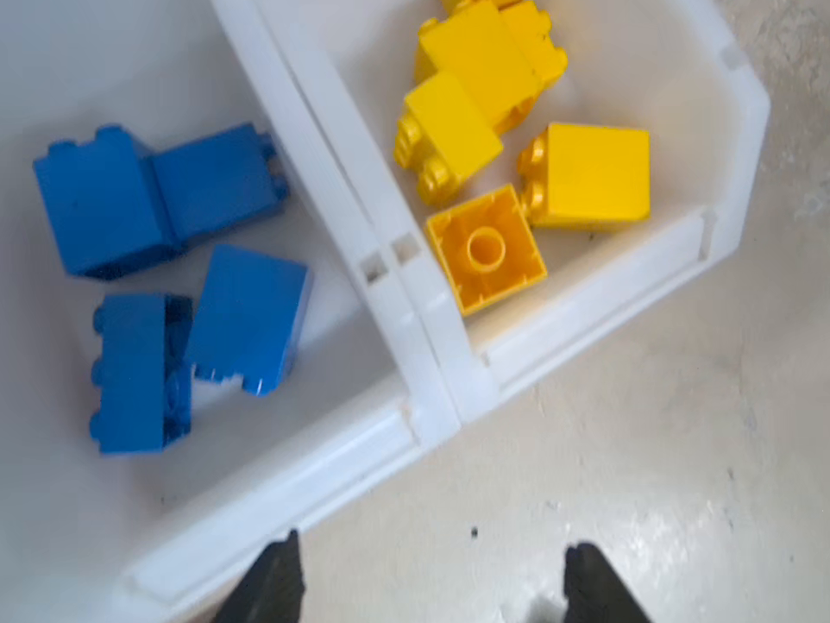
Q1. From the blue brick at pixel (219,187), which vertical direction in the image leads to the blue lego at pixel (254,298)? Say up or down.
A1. down

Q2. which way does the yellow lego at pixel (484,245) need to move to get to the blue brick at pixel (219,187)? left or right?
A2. left

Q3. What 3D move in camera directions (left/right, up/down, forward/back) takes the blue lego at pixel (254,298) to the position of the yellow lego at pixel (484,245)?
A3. right by 7.7 cm, up by 1.7 cm, forward by 0.5 cm

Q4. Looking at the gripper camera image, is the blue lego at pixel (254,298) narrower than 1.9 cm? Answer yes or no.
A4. no

